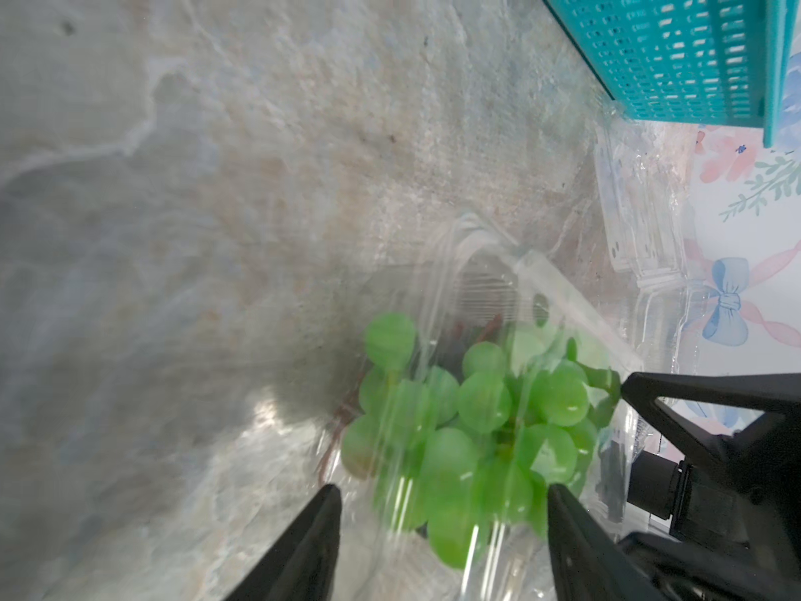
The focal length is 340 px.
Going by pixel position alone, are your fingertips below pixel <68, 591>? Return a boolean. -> False
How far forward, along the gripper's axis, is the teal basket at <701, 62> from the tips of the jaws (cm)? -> 18.2 cm
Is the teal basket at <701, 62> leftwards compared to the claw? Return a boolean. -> False
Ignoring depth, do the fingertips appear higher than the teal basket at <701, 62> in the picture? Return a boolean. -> False
